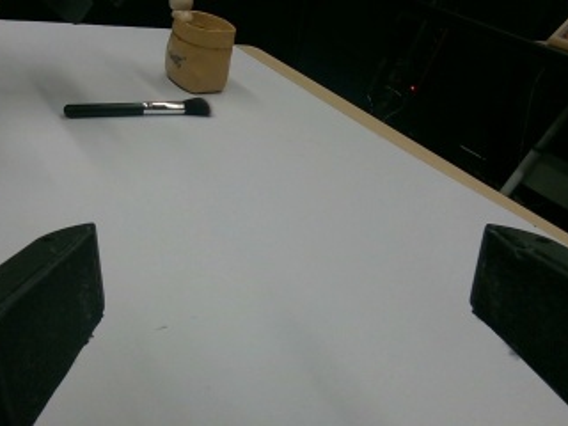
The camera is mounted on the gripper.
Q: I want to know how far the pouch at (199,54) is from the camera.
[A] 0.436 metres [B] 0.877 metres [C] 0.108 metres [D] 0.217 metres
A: [A]
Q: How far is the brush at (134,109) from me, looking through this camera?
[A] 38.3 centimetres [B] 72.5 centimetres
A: [A]
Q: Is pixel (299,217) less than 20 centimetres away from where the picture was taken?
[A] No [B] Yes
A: [A]
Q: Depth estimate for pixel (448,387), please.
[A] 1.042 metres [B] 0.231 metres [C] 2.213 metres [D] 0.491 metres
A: [B]
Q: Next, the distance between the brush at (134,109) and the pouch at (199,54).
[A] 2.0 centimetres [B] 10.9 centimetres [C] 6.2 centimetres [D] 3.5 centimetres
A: [B]
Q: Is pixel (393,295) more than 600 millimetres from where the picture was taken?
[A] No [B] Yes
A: [A]
